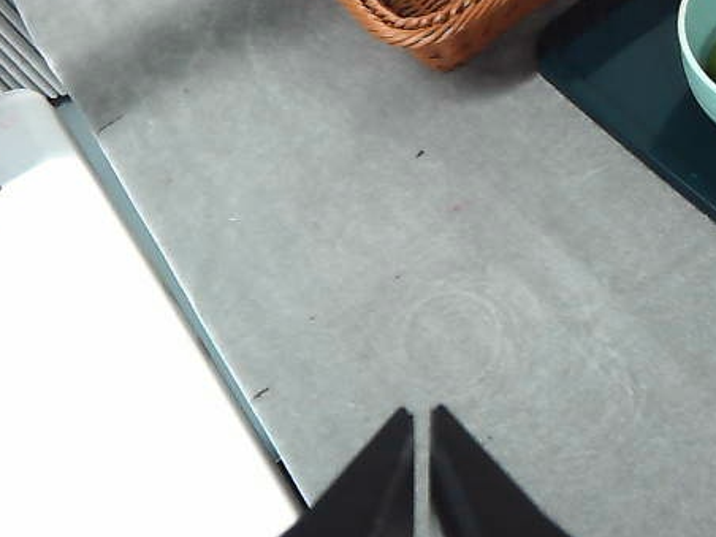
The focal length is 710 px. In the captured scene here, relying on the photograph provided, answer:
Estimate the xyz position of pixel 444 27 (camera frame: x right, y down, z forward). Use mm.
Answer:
(44, -123, 360)

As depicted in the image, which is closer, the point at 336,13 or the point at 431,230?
the point at 431,230

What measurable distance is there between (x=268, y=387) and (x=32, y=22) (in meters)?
0.360

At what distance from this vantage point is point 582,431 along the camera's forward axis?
31.7 centimetres

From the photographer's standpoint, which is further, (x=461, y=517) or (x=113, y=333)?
(x=113, y=333)

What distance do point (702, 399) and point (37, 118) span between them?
1.461ft

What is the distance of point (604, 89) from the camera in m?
0.385

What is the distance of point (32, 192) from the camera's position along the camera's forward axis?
1.545ft

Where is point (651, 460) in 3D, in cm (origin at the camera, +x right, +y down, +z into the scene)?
(12.8, 8.4, 30.3)

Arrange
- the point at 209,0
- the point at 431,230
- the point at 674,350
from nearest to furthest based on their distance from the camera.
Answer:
the point at 674,350, the point at 431,230, the point at 209,0

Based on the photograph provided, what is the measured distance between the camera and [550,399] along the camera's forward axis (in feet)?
1.070

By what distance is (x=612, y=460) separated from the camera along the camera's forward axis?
12.13 inches

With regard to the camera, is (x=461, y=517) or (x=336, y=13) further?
(x=336, y=13)

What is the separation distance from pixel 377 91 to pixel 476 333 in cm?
17.0

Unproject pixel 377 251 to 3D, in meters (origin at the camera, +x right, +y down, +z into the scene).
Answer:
(0.011, -0.009, 0.386)

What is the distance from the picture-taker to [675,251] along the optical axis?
1.114 ft

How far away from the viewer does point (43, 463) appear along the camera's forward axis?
38.4cm

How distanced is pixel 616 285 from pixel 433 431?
0.257 m

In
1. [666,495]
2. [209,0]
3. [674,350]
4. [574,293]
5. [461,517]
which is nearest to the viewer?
[461,517]

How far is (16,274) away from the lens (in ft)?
1.459

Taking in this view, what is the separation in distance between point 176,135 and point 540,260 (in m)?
0.246

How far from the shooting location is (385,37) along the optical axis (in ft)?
1.217

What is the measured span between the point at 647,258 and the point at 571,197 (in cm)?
5.2
